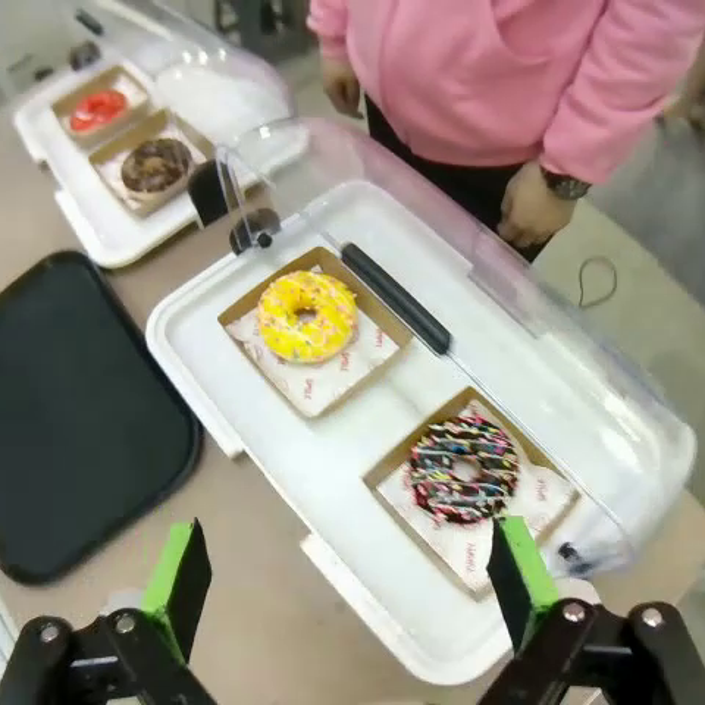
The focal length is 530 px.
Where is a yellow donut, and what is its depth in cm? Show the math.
Pixel: (298, 338)
Opposite edges: (259, 317), (356, 317)
Span in the image = 356 - 259 = 97 px
Physical span ≈ 9.0 cm
Distance = focal length · physical span / span in the image = 530 · 9.0 / 97 = 49.2 cm
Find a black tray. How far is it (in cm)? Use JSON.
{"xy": [69, 432], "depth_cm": 47.3}
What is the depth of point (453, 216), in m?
0.385
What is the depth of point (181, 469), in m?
0.461
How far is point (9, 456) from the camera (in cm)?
45.8
